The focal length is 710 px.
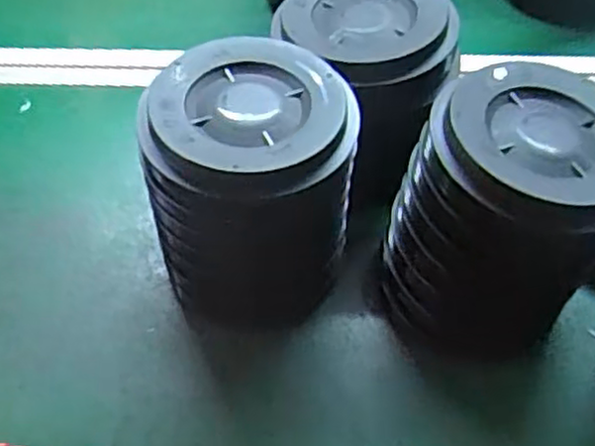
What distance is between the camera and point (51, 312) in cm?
47.8

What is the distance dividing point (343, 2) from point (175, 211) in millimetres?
198

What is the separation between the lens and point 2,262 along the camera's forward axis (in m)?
0.503

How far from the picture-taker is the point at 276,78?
0.414m

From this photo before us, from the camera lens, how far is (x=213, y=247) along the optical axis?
41.6cm

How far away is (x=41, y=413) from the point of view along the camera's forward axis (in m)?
0.431

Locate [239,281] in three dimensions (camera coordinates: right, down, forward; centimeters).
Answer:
(-3.7, 3.7, 44.5)

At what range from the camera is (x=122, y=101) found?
589 millimetres

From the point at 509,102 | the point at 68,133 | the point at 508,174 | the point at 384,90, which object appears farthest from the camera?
the point at 68,133

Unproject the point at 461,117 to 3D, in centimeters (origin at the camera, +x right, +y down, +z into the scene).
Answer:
(8.8, -5.6, 37.9)

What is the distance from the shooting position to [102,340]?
18.24 inches

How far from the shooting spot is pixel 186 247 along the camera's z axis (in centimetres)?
41.9

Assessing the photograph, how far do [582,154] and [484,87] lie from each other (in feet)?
0.211

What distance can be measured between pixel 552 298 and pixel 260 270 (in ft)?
0.587

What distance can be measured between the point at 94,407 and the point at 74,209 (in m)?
0.161

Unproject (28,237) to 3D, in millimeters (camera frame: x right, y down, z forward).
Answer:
(-194, 10, 516)

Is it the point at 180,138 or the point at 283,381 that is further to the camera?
the point at 283,381

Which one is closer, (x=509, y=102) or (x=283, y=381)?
(x=509, y=102)

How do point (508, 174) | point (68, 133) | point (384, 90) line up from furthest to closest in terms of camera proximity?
point (68, 133) → point (384, 90) → point (508, 174)

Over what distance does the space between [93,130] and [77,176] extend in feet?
0.157

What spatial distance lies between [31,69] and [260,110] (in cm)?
31.9

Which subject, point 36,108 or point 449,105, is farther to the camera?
point 36,108

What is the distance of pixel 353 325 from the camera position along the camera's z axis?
0.468 meters
